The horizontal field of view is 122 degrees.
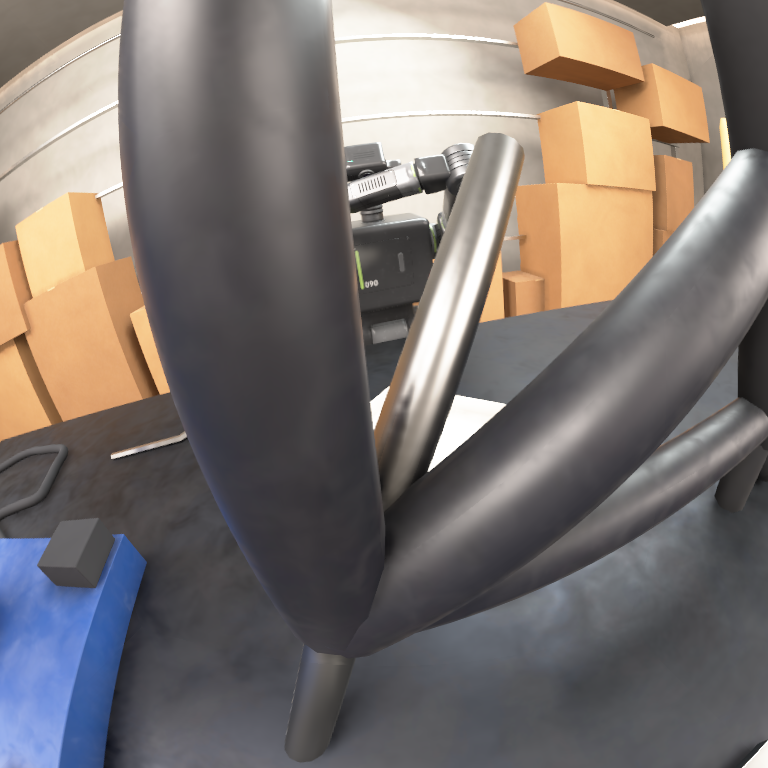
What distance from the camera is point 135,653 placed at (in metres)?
0.25

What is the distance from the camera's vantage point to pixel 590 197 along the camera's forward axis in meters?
2.10

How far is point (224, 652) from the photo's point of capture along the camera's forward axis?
0.27 metres

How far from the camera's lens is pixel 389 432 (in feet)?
0.59

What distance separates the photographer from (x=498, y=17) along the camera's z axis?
6.897 feet

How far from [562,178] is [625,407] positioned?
2992mm

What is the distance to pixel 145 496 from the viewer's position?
49.7cm

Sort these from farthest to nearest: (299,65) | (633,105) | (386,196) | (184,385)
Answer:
(633,105), (386,196), (184,385), (299,65)

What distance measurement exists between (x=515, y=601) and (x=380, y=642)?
0.652 feet

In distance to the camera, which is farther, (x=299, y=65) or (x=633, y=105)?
(x=633, y=105)

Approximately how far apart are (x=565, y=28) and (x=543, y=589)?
10.483 ft

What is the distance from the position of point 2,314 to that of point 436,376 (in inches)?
128.20

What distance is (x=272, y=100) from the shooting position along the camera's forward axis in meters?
0.06

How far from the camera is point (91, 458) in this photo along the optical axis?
62.3 centimetres

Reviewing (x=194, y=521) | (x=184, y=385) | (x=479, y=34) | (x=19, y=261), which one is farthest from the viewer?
(x=479, y=34)

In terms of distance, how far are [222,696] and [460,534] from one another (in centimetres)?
30.2

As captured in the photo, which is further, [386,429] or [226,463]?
[386,429]

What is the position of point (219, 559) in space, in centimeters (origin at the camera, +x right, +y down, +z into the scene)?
(-20.5, 21.8, 37.8)

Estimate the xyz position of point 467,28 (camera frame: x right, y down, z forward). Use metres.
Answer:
(0.796, -3.388, 2.157)

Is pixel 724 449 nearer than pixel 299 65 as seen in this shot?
No

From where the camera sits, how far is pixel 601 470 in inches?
5.06

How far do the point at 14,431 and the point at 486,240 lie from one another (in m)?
3.93

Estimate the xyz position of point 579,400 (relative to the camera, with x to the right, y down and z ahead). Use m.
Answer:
(0.081, 0.007, 0.134)
